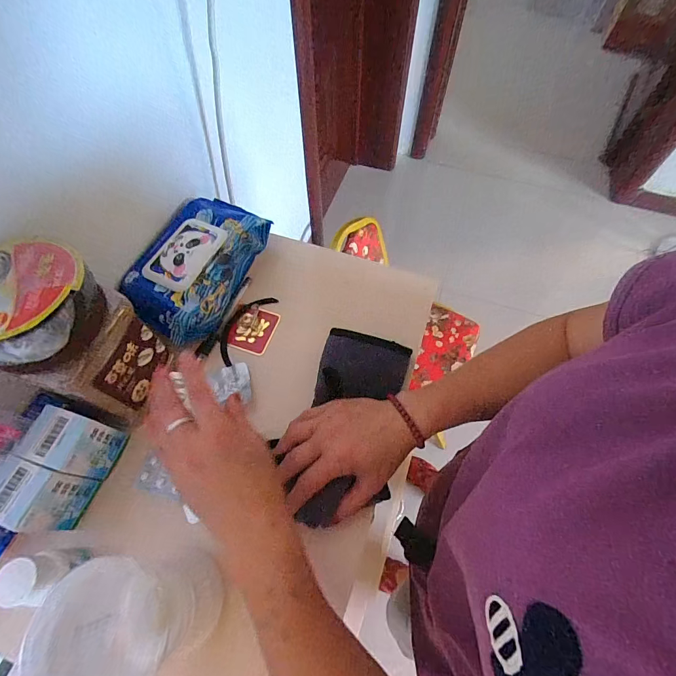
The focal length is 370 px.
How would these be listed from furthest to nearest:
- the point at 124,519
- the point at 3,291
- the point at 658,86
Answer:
the point at 658,86, the point at 124,519, the point at 3,291

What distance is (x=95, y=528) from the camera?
351 mm

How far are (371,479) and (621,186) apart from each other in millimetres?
1894

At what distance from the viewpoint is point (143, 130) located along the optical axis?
48.2cm

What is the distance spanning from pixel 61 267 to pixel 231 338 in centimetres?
19.7

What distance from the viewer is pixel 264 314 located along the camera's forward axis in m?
0.450

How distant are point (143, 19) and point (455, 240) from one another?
69.34 inches

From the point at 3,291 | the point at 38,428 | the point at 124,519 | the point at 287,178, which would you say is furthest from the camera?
the point at 287,178

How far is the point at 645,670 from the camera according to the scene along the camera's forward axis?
132mm

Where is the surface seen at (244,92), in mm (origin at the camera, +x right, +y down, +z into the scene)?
(-178, -469, 703)

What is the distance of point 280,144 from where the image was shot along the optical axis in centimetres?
81.4

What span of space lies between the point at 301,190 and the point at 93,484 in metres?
0.768

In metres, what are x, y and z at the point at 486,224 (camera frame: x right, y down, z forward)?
(0.727, -0.557, 1.806)

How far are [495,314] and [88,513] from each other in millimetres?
1558

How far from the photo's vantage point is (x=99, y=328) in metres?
0.304

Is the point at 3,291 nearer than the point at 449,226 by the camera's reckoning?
Yes

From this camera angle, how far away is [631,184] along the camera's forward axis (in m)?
1.565

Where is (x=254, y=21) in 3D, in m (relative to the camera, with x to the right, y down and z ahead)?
(-0.139, -0.527, 0.613)

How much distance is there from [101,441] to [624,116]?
1.936 metres

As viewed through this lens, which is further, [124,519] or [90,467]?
[124,519]

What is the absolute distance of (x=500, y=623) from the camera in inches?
7.22

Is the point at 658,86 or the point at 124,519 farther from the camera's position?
the point at 658,86

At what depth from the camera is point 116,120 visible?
0.472 metres
